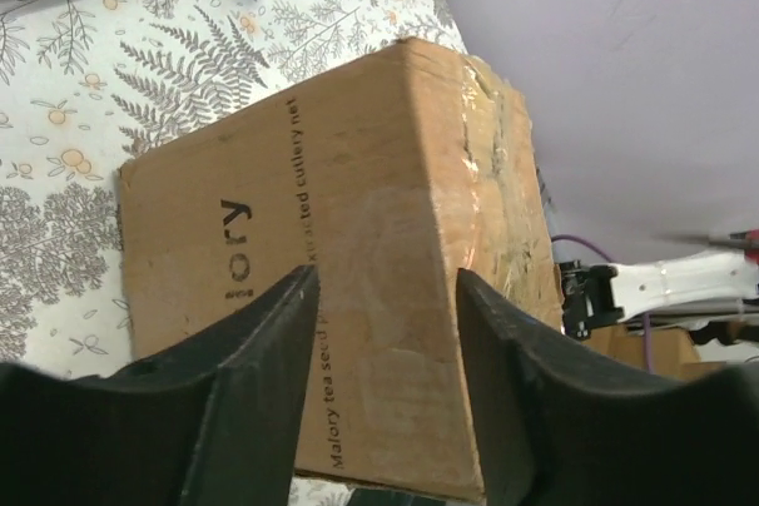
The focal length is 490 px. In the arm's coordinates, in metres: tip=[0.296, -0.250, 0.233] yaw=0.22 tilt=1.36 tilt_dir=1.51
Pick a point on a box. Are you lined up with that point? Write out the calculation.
Box: pixel (382, 173)
Going straight down, the gripper lands at: (97, 329)
Error right in the picture ≈ -0.002 m
Error up in the picture ≈ 0.035 m
Picture right, in the arm's axes = (cos(yaw), sin(yaw)) = (cos(0.22), sin(0.22)) = (0.976, 0.218)
Picture up, in the arm's axes = (-sin(yaw), cos(yaw)) = (-0.218, 0.976)
Move = error right × picture right + error up × picture up = -0.002 × (0.976, 0.218) + 0.035 × (-0.218, 0.976) = (-0.010, 0.034) m
New position = tip + move = (0.296, -0.250) + (-0.010, 0.034) = (0.286, -0.216) m
Length of the move = √((-0.010)² + 0.034²) = 0.035 m
Lined up (within 0.02 m)? 0.035 ≥ 0.02, so no
